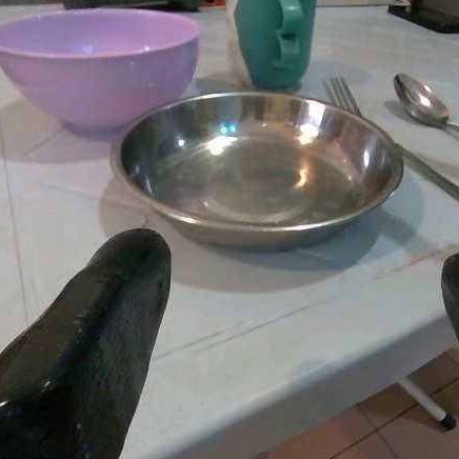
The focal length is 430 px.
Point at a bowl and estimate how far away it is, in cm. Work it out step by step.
Pixel: (97, 66)
Edge pixels: (1, 67), (195, 67)
Apparent span = 195 - 1 = 194 px
Real span ~ 12.2 cm
Depth = focal length * real span / apparent span = 430 * 12.2 / 194 = 27.0 cm
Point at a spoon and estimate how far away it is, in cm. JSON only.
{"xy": [421, 103], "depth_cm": 35.7}
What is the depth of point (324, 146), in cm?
28.6
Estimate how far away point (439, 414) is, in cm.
86.0
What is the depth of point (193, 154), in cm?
27.8
